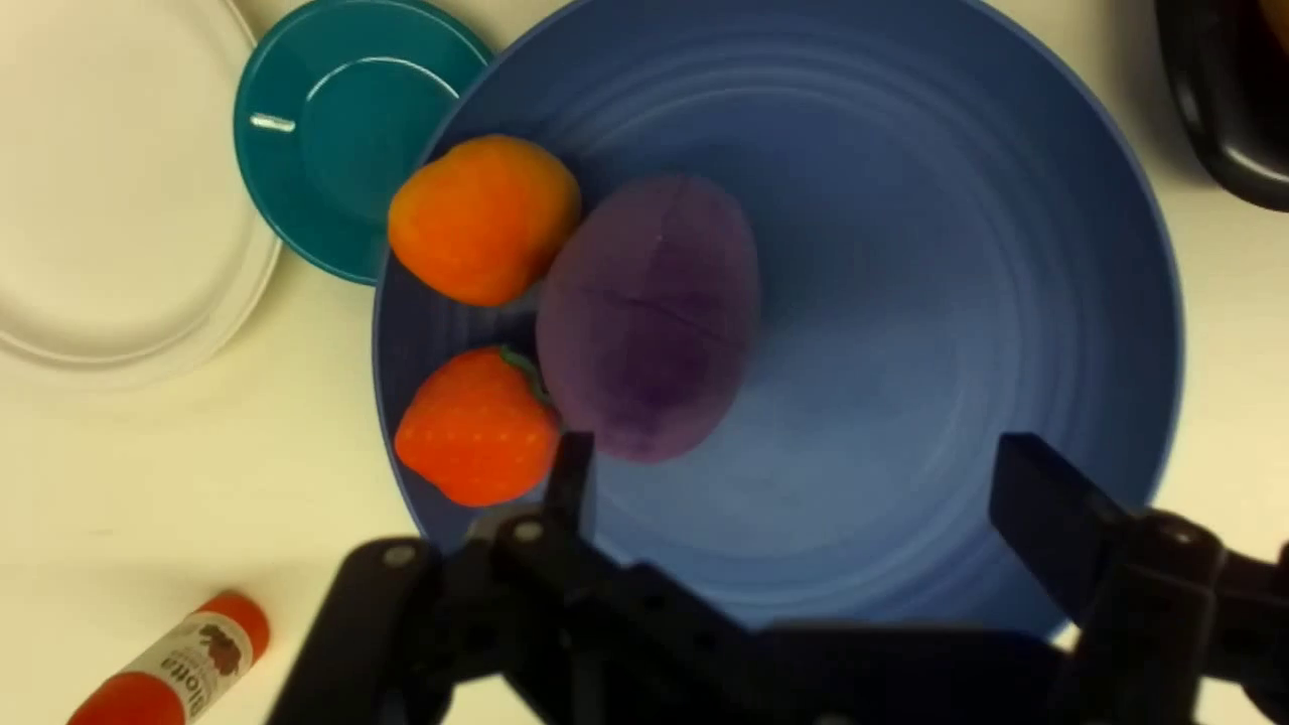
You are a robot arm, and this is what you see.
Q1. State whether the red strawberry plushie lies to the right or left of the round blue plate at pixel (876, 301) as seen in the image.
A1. Left

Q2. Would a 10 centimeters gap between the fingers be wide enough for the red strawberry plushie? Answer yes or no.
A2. Yes

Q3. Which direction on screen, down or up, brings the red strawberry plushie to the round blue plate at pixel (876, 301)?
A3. Up

